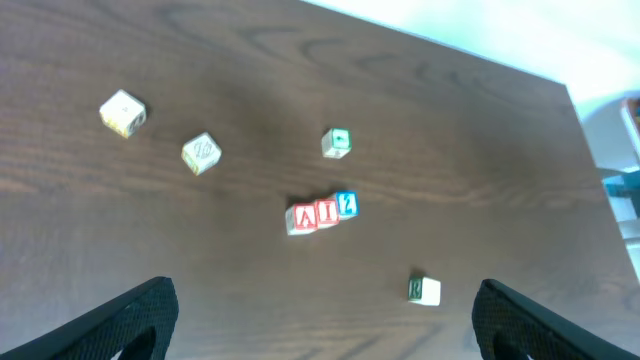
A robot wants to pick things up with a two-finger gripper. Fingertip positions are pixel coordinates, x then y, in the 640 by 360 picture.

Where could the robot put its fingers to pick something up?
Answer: [[98, 91], [153, 142]]

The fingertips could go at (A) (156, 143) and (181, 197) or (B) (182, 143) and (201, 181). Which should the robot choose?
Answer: B

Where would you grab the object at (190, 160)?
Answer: [[177, 148], [217, 174]]

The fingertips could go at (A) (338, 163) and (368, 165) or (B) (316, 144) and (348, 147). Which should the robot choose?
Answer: B

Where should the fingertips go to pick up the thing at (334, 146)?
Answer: [[307, 140], [355, 151]]

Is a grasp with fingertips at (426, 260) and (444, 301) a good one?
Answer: No

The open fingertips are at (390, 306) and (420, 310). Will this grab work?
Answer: No

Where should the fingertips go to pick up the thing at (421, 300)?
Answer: [[418, 313], [420, 270]]

